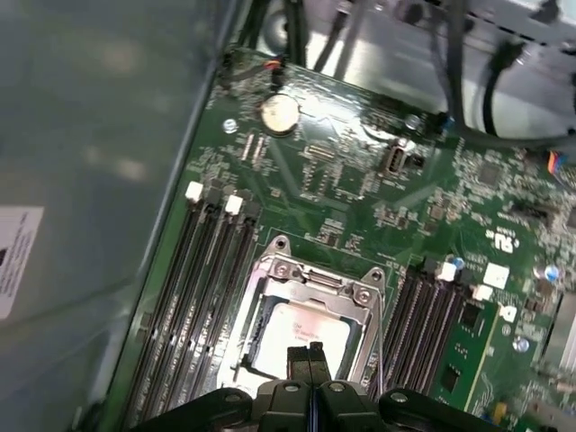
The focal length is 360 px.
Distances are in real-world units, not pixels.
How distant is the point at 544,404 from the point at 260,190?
0.18 m

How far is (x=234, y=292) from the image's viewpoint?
193 mm

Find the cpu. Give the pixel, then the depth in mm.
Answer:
(302, 335), 187 mm

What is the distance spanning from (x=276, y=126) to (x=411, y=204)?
86mm

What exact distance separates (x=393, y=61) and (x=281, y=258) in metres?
0.14

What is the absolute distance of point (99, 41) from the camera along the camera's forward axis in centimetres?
9.1

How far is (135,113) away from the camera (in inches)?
4.89

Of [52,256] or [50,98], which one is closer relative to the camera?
[50,98]

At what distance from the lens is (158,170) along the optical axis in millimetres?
165

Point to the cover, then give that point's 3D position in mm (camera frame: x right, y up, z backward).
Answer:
(316, 274), at (16, -29, -190)

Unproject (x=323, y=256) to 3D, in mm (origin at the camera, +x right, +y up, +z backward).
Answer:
(20, -20, -197)

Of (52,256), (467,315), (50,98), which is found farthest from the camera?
(467,315)

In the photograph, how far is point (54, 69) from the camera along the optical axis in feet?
0.26

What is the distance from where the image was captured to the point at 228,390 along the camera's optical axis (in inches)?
4.19

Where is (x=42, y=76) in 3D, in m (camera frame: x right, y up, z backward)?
(-0.052, 0.031, -0.076)

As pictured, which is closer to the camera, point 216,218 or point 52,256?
point 52,256

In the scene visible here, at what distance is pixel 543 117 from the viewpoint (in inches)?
8.48

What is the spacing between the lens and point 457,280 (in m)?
0.18

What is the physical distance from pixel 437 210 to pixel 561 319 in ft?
0.31
